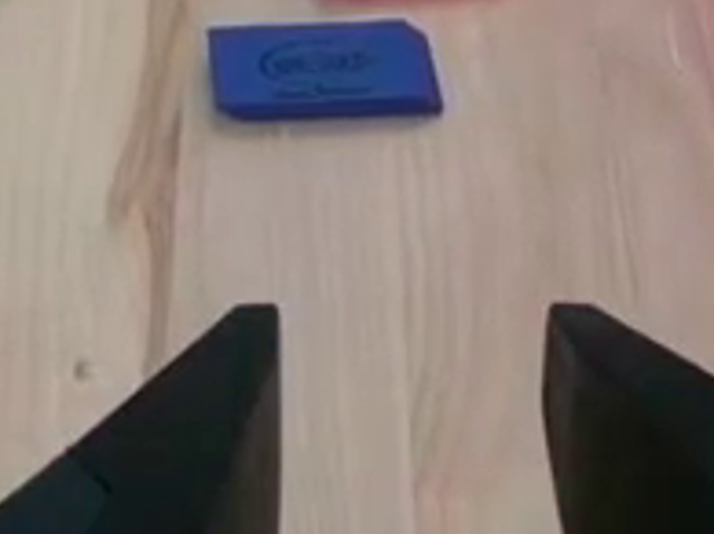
**Can you tell if the spot at pixel (532, 140) is more than 40 centimeters away from the camera? (Y/N)**
N.

**Give me the depth of the spot at pixel (254, 74). Tell me briefly.**
The camera is separated from the spot at pixel (254, 74) by 25.1 centimeters.

**How far is the spot at pixel (324, 42) from where the picture was taken? Tell me briefly.**
From where the picture was taken, the spot at pixel (324, 42) is about 25.6 centimeters away.

